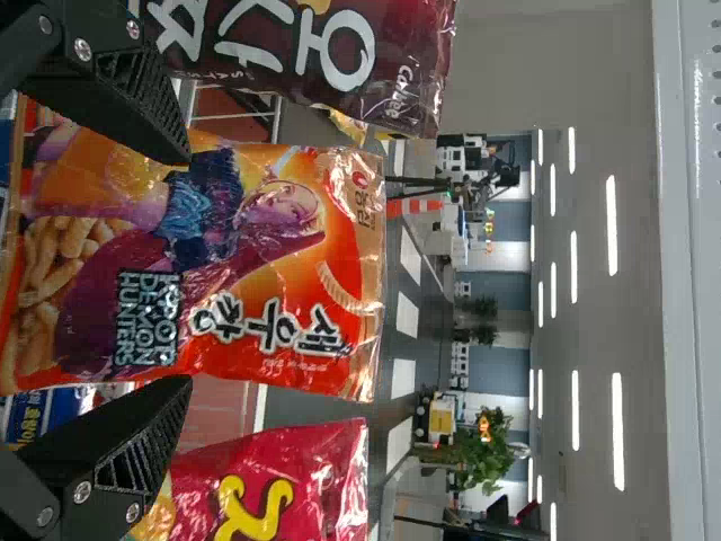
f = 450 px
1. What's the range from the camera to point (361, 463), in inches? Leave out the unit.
11.1
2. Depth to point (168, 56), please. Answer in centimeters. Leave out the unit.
27.0
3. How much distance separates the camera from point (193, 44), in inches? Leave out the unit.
10.5
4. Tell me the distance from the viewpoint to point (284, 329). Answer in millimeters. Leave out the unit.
250
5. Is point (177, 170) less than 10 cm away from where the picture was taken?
no
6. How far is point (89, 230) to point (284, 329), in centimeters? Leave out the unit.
11.3
